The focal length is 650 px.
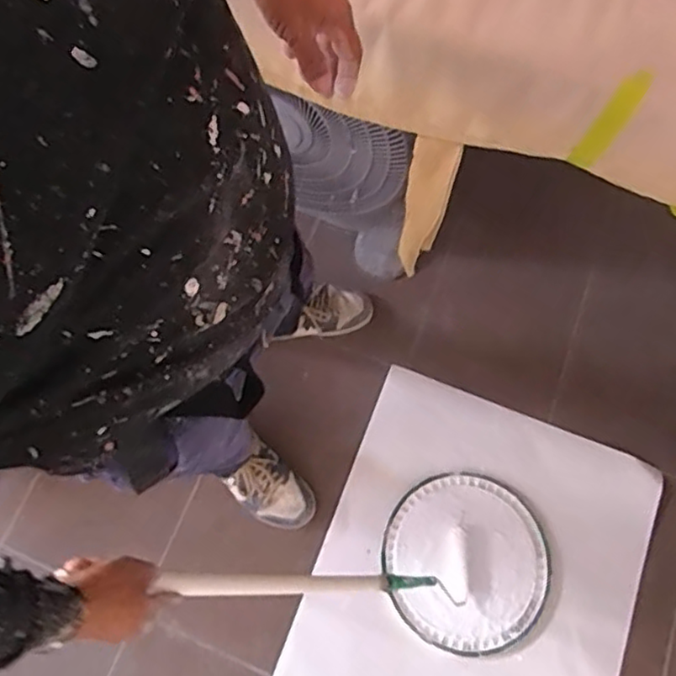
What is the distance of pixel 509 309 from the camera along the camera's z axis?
1.431m

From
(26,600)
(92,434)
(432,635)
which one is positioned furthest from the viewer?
(432,635)

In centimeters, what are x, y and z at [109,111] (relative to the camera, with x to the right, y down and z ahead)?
(-7.8, -7.7, 21.4)

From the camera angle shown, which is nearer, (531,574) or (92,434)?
(92,434)

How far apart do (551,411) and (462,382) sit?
0.621 feet

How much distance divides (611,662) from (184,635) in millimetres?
806

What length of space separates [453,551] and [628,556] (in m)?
0.341

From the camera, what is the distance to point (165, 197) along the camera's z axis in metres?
0.264

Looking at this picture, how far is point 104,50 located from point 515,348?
4.283 ft

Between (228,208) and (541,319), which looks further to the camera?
(541,319)

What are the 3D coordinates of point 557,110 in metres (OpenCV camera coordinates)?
(0.211, -0.218, 0.603)

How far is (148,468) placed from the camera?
0.552 metres

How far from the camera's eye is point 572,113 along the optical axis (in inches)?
23.57

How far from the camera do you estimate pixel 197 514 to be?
4.486ft

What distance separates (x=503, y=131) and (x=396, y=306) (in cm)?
80.3

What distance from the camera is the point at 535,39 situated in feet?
1.873

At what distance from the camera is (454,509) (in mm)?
1321

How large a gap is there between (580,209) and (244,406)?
1.097 metres

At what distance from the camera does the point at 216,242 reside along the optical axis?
30.9 cm

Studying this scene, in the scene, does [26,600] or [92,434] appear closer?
[92,434]

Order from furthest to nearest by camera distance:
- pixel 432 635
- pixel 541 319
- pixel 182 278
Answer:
pixel 541 319, pixel 432 635, pixel 182 278

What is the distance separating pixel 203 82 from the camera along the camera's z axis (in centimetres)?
26.9

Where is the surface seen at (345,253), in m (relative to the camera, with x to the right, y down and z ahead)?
(0.018, -0.197, 1.481)
